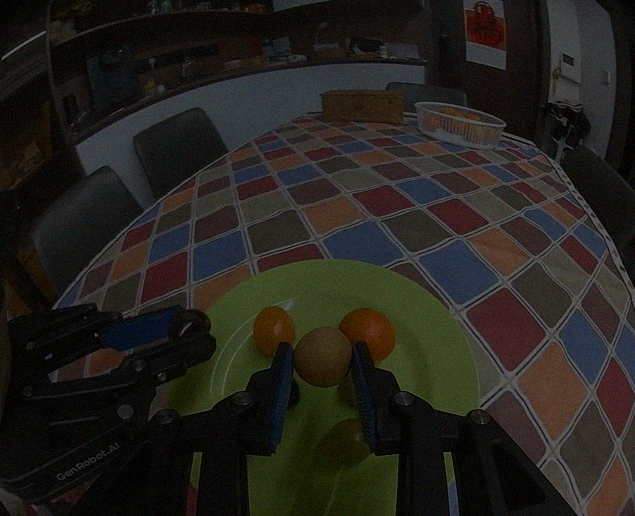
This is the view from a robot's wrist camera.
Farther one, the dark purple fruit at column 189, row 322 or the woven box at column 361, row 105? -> The more distant is the woven box.
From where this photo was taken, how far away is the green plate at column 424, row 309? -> 7.3 inches, roughly.
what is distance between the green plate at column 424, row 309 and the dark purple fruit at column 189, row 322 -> roughly 6.4 inches
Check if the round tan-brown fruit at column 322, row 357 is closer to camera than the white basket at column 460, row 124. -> yes
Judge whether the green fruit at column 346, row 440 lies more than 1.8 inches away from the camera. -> yes
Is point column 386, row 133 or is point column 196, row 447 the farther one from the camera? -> My answer is point column 386, row 133.
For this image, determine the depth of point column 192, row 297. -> The depth is 9.7 inches.
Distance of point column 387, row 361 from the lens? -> Depth: 6.7 inches.
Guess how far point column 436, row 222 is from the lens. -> About 11.6 inches.
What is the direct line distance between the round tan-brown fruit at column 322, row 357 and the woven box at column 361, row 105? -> It comes to 30.7 inches.
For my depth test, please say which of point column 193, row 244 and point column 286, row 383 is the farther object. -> Point column 193, row 244 is further away.
